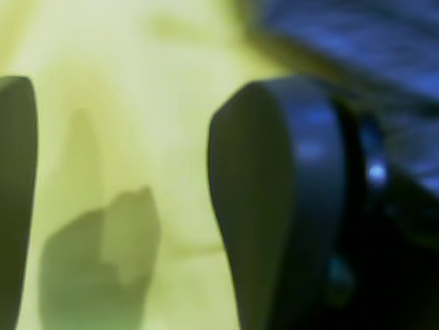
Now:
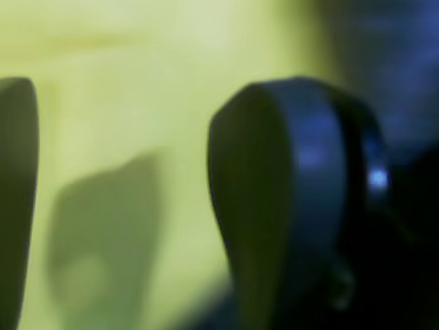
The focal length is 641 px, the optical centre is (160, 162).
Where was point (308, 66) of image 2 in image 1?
hidden
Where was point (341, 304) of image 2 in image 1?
on the gripper
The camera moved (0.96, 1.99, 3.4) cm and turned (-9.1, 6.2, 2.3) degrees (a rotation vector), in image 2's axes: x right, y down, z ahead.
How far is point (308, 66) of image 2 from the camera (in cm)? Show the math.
Same point in image 1: hidden, so can't triangulate
Depth ≈ 18.4 cm
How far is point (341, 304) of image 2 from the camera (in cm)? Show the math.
Same point in image 1: it moves with the camera, so can't triangulate
Depth ≈ 8.7 cm
